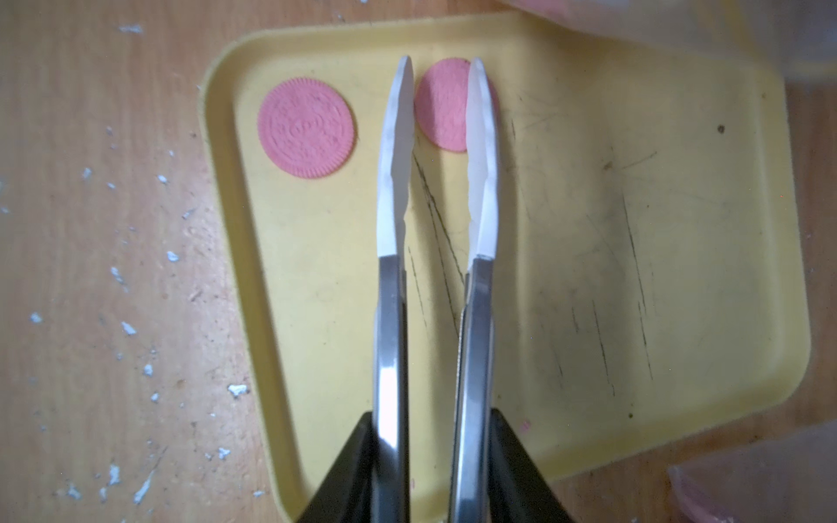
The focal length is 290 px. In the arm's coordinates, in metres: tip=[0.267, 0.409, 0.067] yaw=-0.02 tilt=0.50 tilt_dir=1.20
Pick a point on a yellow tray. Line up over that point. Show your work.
Yellow tray: pixel (652, 307)
Going straight down, the gripper lands at: (425, 426)
Offset right in the image ≈ 0.145 m
Offset up in the image ≈ 0.025 m
Image right, in the arm's axes = (cos(yaw), sin(yaw)) = (cos(-0.02), sin(-0.02)) = (1.000, -0.020)
Image up, in the arm's axes = (-sin(yaw), cos(yaw)) = (0.020, 1.000)
Move = offset right × image right + offset up × image up = 0.145 × (1.000, -0.020) + 0.025 × (0.020, 1.000) = (0.145, 0.022) m
New position = tip + move = (0.267, 0.409) + (0.145, 0.022) = (0.412, 0.431) m
Distance to move = √(0.145² + 0.022²) = 0.147 m
Lined up before moving (within 0.02 m)? 0.147 ≥ 0.02, so no
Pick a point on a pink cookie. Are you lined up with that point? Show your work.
Pink cookie: pixel (306, 126)
Going straight down, the gripper lands at: (425, 426)
Offset right in the image ≈ -0.047 m
Offset up in the image ≈ 0.108 m
Image right, in the arm's axes = (cos(yaw), sin(yaw)) = (cos(-0.02), sin(-0.02)) = (1.000, -0.020)
Image up, in the arm's axes = (-sin(yaw), cos(yaw)) = (0.020, 1.000)
Move = offset right × image right + offset up × image up = -0.047 × (1.000, -0.020) + 0.108 × (0.020, 1.000) = (-0.045, 0.109) m
New position = tip + move = (0.267, 0.409) + (-0.045, 0.109) = (0.222, 0.518) m
Distance to move = √((-0.045)² + 0.109²) = 0.118 m
Lined up (within 0.02 m)? 0.118 ≥ 0.02, so no
